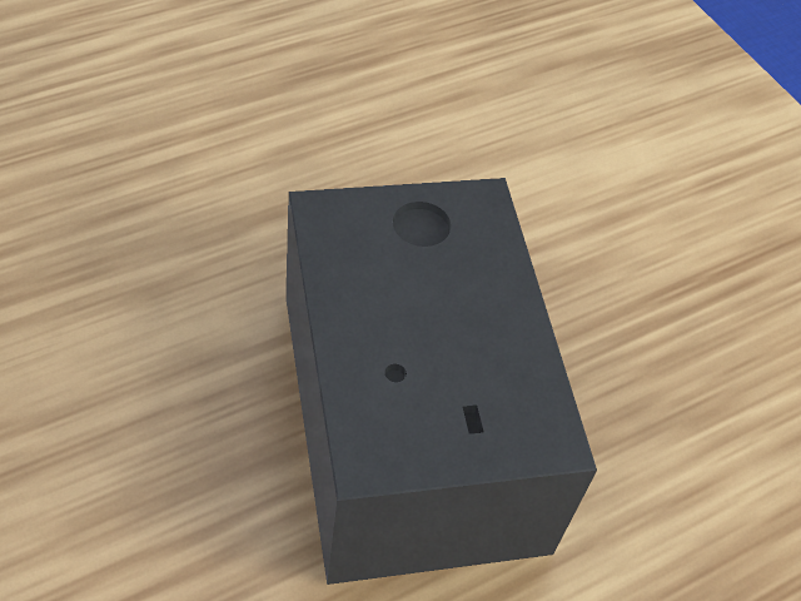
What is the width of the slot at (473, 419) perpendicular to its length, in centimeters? 0.4 cm.
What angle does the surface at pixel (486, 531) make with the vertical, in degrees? 0°.
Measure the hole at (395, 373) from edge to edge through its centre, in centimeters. 0.7 cm.
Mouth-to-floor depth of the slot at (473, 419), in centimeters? 0.5 cm.
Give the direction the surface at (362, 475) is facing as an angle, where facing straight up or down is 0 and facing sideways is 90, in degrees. 0°.
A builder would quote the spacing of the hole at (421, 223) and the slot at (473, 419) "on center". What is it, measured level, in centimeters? 7.5 cm.
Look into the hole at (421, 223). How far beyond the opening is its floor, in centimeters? 0.4 cm.
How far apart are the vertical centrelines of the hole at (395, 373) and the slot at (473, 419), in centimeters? 2.7 cm.
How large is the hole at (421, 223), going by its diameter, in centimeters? 1.9 cm.
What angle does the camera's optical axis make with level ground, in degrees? 53°.
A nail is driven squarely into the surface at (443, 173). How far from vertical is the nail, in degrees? 0°.
